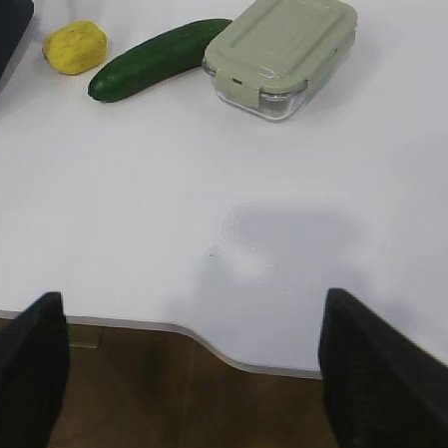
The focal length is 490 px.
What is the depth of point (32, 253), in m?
0.410
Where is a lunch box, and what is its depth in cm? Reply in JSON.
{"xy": [280, 55], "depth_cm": 43.3}
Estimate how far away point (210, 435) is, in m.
1.092
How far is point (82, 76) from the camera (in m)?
0.537
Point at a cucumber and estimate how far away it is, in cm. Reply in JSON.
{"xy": [159, 59], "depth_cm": 48.9}
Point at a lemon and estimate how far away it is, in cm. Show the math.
Position in the image: (75, 47)
Opposite edges: (48, 62), (106, 33)
Span in pixels = √((106 - 48)² + (62 - 33)²) = 65 px
Physical span ≈ 6.9 cm
Depth = focal length × physical span / span in pixels = 490 × 6.9 / 65 = 52.0 cm
